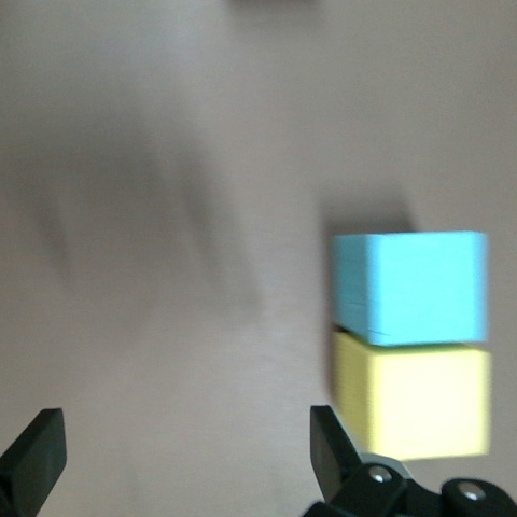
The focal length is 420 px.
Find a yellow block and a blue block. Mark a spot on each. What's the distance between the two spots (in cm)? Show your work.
Yellow block: at (415, 403), depth ≈ 22.5 cm
Blue block: at (405, 288), depth ≈ 21.9 cm
Offset in the image plane ≈ 6.3 cm
Depth offset = 22.5 - 21.9 = 0.6 cm
Distance = sqrt(offset in the image plane^2 + depth offset^2) = sqrt(6.3^2 + 0.6^2) = 6.3 cm
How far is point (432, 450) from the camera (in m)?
0.226
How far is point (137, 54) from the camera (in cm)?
26.2
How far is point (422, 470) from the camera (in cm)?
28.8
